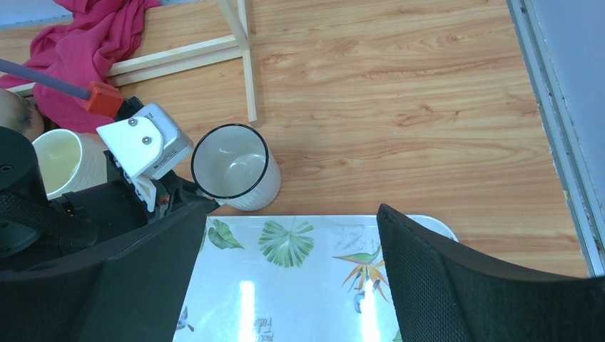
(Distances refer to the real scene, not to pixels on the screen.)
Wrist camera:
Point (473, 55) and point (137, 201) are 469 millimetres apart.
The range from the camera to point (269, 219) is 406 millimetres.
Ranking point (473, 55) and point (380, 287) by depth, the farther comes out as point (473, 55).
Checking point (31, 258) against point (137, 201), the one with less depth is point (31, 258).
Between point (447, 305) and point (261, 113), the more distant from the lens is point (261, 113).
